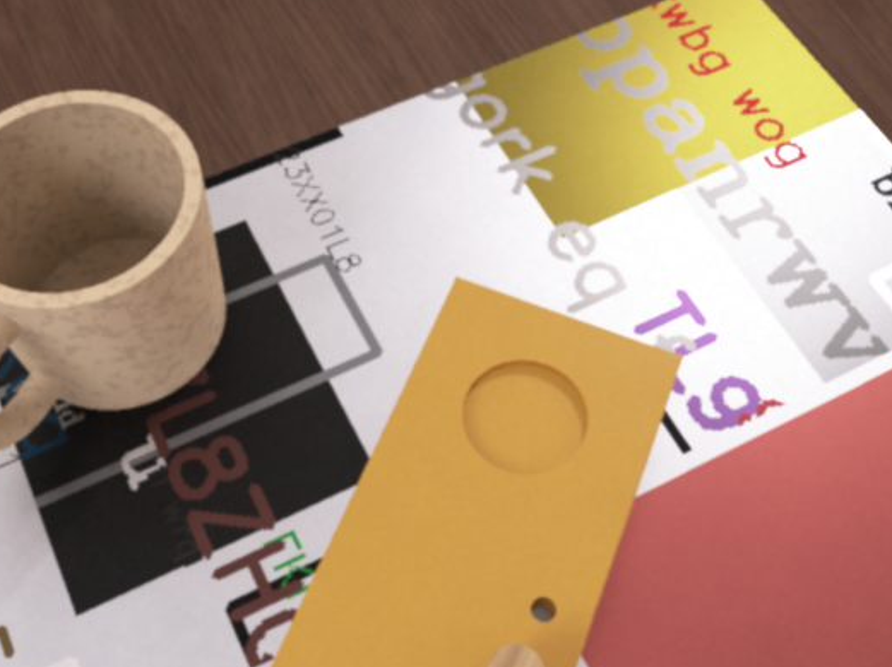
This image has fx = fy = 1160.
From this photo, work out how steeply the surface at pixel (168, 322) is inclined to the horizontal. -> 87 deg
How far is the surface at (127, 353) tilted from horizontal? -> 87 deg
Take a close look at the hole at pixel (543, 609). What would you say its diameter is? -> 0.7 centimeters
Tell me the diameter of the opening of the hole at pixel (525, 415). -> 3.7 centimeters
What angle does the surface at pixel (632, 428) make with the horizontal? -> 0 deg
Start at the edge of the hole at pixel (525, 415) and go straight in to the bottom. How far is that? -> 0.3 centimeters
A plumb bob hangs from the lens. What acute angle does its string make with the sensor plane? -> 61 deg
